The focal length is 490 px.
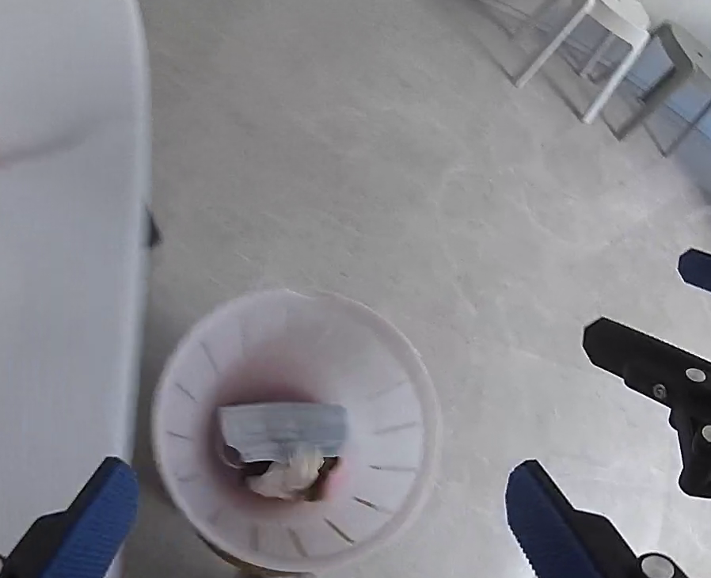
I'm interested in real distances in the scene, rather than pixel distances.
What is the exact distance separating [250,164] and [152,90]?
1.178 ft

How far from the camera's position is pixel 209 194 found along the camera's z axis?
1.044 m

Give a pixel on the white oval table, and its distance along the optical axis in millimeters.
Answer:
[13, 299], 174 millimeters

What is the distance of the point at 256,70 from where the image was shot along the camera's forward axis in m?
1.214

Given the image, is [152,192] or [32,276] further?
[152,192]

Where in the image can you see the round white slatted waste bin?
(251, 529)

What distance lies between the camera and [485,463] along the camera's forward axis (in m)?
0.988

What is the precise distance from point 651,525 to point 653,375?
1.333 metres

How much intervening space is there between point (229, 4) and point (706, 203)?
6.344 ft

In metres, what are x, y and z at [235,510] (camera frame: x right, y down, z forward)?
(-0.129, 0.239, 0.476)

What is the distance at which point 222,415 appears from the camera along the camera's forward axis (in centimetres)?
56.4

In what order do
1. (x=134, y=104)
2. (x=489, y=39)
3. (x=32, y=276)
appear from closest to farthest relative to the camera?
1. (x=32, y=276)
2. (x=134, y=104)
3. (x=489, y=39)

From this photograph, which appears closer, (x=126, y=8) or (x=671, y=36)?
(x=126, y=8)

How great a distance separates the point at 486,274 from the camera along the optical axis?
3.796 feet

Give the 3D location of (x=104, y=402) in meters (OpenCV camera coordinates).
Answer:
(-0.100, 0.044, 0.171)

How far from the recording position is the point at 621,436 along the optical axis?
3.661 feet

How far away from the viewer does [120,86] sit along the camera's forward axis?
8.89 inches

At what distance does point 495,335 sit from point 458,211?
32.7 centimetres

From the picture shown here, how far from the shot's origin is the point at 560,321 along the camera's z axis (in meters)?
1.172
